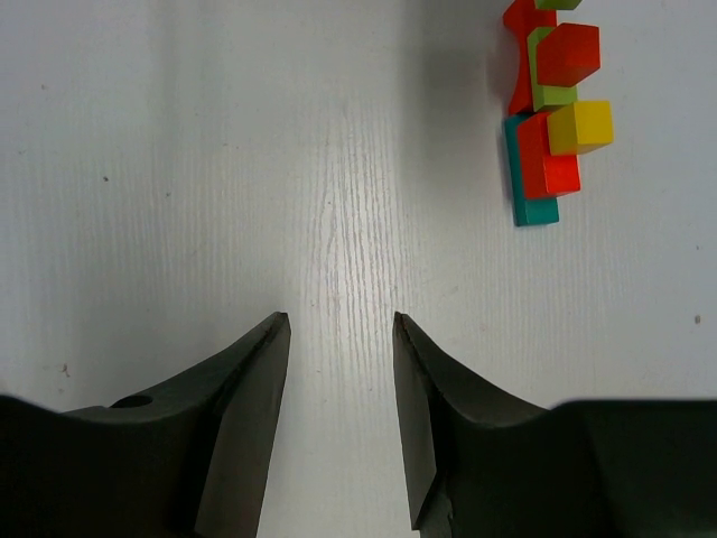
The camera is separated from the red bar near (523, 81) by twenty-eight centimetres.
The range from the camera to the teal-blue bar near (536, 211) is twenty-nine centimetres.
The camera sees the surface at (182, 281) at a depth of twenty-six centimetres.
